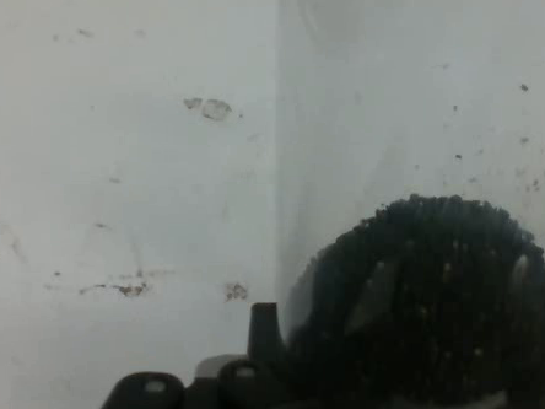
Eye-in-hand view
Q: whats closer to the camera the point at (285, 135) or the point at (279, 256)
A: It's the point at (279, 256).
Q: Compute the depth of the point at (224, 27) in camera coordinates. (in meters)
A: Roughly 0.352 meters.
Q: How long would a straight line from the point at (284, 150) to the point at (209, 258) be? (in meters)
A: They're about 0.064 meters apart.
